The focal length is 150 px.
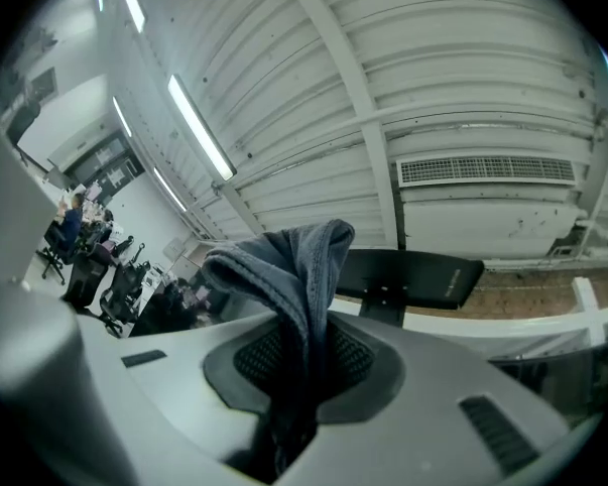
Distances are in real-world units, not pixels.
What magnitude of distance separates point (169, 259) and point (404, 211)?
5.95m

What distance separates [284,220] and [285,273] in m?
2.06

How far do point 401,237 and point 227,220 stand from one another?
3182 mm

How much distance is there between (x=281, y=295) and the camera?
0.265ft

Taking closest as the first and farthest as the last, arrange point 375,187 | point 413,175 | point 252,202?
1. point 413,175
2. point 375,187
3. point 252,202

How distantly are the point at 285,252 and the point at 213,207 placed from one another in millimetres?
3562

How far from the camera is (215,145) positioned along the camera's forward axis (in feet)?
3.60

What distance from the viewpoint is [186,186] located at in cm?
294.2

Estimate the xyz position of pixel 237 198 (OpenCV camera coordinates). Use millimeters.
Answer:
(-1005, -671, 2141)

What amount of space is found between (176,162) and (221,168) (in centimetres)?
237.9

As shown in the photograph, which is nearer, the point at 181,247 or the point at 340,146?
the point at 340,146

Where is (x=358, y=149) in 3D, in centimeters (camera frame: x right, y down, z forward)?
(41.0, -70.2, 99.9)

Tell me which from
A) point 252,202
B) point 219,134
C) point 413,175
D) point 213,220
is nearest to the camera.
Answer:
point 413,175

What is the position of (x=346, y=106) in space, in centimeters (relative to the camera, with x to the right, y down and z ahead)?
(28.6, -92.9, 79.9)

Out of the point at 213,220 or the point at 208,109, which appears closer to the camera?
the point at 208,109

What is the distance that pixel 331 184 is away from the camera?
1345mm

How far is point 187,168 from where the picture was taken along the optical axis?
239.2cm

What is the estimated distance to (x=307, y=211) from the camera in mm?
1773

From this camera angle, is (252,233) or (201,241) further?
(201,241)

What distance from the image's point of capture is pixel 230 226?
3238 millimetres

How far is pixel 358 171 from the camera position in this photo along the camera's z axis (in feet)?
3.73

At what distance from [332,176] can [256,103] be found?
96.2 cm

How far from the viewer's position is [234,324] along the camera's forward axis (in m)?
0.08
